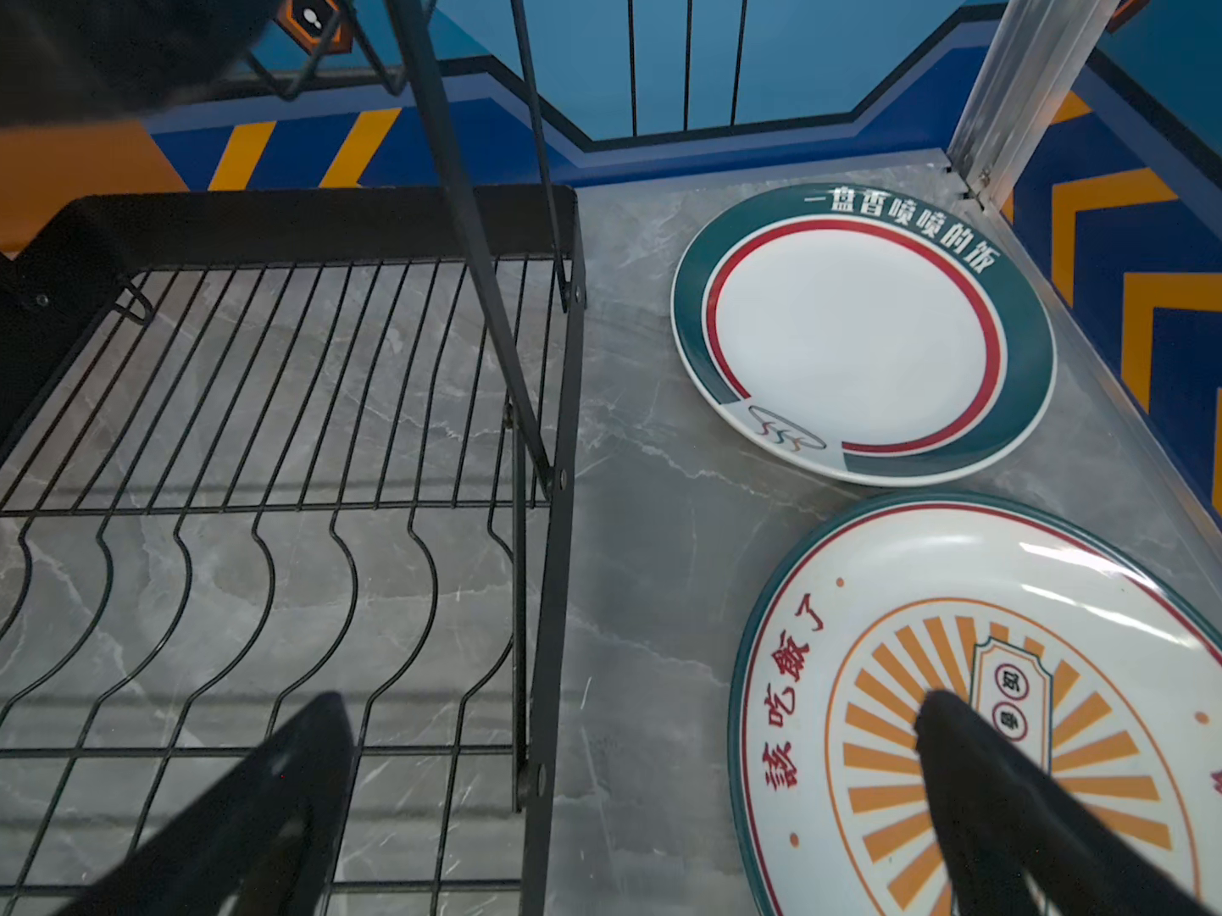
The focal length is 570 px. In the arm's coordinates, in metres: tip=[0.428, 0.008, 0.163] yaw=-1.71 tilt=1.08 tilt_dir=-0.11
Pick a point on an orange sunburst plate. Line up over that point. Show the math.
Orange sunburst plate: at (1073, 606)
Spot straight below the gripper: (654, 787)
Gap right in the image ≈ 0.177 m
Gap up in the image ≈ 0.061 m
Image right, in the arm's axes = (cos(yaw), sin(yaw)) = (cos(-1.71), sin(-1.71)) = (-0.139, -0.990)
Image up, in the arm's axes = (-sin(yaw), cos(yaw)) = (0.990, -0.139)
Move = gap right · image right + gap up · image up = 0.177 · (-0.139, -0.990) + 0.061 · (0.990, -0.139) = (0.036, -0.184) m
New position = tip + move = (0.428, 0.008) + (0.036, -0.184) = (0.464, -0.176) m
Distance to move = √(0.036² + (-0.184)²) = 0.187 m
Lined up already (within 0.02 m)? 0.187 ≥ 0.02, so no
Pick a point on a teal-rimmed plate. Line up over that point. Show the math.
Teal-rimmed plate: at (865, 332)
Spot straight below the gripper: (654, 787)
Gap right in the image ≈ 0.124 m
Gap up in the image ≈ 0.209 m
Image right, in the arm's axes = (cos(yaw), sin(yaw)) = (cos(-1.71), sin(-1.71)) = (-0.139, -0.990)
Image up, in the arm's axes = (-sin(yaw), cos(yaw)) = (0.990, -0.139)
Move = gap right · image right + gap up · image up = 0.124 · (-0.139, -0.990) + 0.209 · (0.990, -0.139) = (0.190, -0.152) m
New position = tip + move = (0.428, 0.008) + (0.190, -0.152) = (0.618, -0.144) m
Distance to move = √(0.190² + (-0.152)²) = 0.243 m
Lined up already (within 0.02 m)? 0.243 ≥ 0.02, so no
